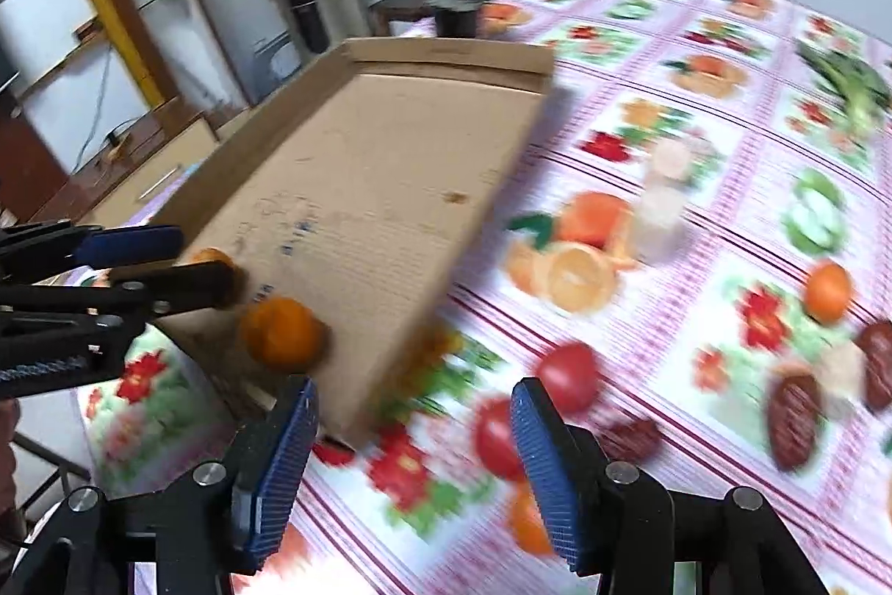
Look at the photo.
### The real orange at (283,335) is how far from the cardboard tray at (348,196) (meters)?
around 0.120 meters

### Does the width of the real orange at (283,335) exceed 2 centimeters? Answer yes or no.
yes

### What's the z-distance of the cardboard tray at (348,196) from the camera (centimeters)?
around 29.3 centimeters

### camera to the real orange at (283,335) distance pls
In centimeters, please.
around 20.4 centimeters

